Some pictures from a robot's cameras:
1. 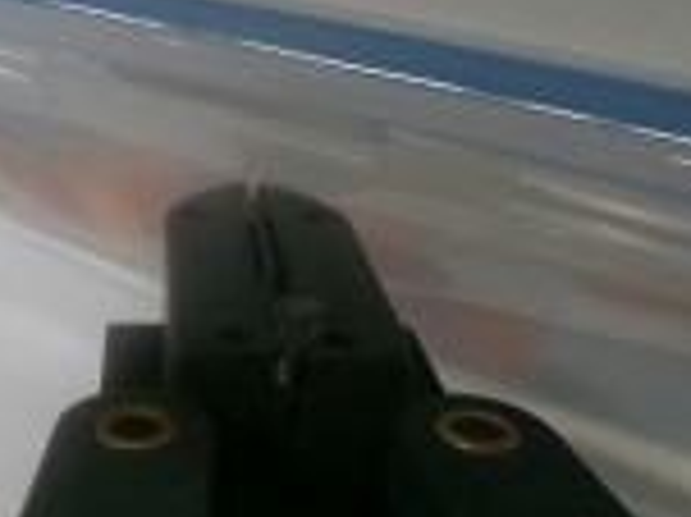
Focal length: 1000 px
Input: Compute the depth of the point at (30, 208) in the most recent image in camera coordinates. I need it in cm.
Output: 17.7
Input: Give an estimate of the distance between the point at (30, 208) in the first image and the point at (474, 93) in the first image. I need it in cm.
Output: 11.7
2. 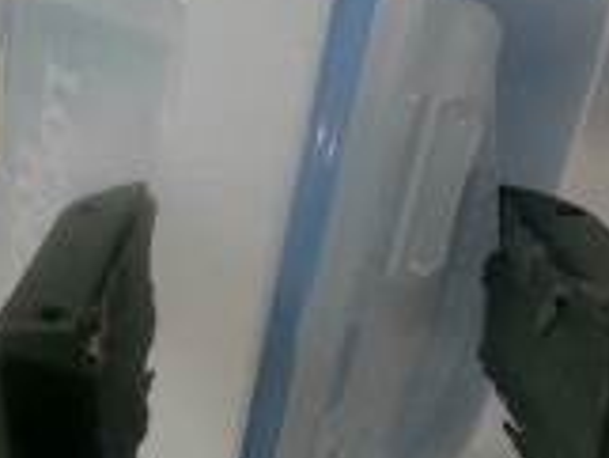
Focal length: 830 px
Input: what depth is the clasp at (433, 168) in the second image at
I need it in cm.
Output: 8.8
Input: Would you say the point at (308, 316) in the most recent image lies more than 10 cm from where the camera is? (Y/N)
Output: N
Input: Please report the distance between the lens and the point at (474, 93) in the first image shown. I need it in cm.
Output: 8.1
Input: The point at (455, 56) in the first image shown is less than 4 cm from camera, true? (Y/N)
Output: N
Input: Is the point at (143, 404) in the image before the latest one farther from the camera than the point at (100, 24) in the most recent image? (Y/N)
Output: N
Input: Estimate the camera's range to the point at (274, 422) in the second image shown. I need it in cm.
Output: 8.8
